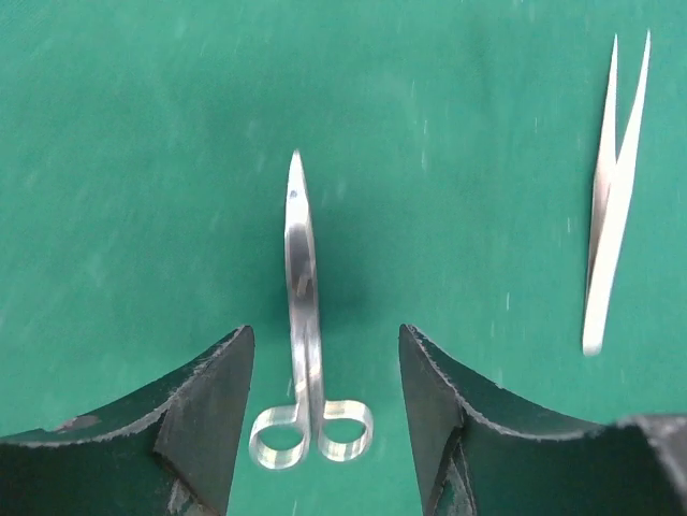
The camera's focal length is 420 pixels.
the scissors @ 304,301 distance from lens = 17.0 cm
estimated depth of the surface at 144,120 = 14.2 cm
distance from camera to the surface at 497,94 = 15.6 cm
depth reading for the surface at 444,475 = 8.5 cm
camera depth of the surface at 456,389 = 8.8 cm
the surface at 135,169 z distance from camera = 14.6 cm
